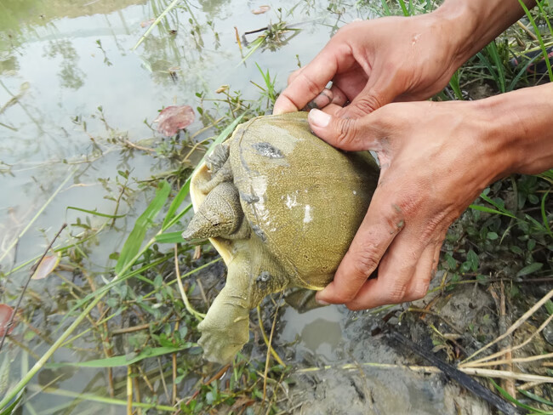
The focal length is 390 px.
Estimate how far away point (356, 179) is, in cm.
31.8
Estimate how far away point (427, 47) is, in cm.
33.9
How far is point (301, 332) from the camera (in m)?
0.347
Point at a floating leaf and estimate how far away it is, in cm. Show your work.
Position in the image: (125, 359)
Edge pixels: (45, 366), (196, 345)
Size in the image = sqrt((196 - 45)**2 + (366 - 345)**2) = 152 px
Real size ~ 12.5 cm
Depth = focal length * real size / size in the image = 390 * 12.5 / 152 = 32.1 cm
